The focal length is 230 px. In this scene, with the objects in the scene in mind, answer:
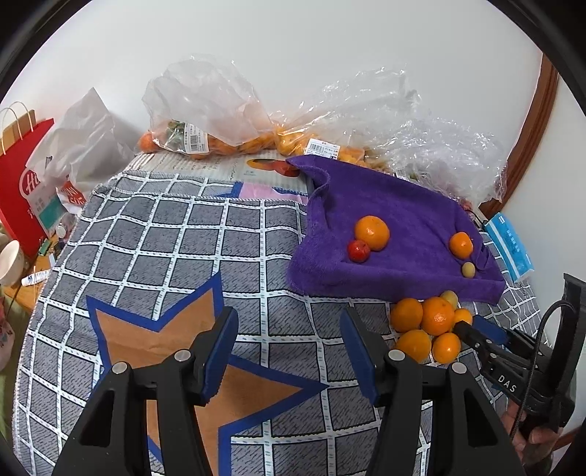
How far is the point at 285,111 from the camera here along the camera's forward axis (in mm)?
357

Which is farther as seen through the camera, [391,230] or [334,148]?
[334,148]

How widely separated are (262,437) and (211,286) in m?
0.126

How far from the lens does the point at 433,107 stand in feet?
1.171

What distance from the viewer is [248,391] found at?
0.132 m

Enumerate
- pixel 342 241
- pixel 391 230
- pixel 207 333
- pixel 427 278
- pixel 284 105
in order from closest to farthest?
pixel 207 333 → pixel 427 278 → pixel 342 241 → pixel 391 230 → pixel 284 105

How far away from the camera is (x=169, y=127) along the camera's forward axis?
25.9cm

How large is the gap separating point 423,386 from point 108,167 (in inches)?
20.46

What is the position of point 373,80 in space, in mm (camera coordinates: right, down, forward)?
(142, -291, 273)

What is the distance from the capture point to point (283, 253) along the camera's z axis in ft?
0.695

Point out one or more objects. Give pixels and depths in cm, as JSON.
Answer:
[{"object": "brown star", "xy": [154, 329], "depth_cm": 14.2}]

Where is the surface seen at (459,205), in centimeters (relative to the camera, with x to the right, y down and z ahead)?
(34.8, -9.9, 35.6)

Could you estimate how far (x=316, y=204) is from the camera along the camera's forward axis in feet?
0.741

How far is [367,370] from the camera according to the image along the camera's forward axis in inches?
2.83

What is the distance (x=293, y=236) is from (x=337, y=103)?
0.891 feet

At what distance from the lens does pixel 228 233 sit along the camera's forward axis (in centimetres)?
22.3

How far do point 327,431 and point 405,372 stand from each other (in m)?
0.099
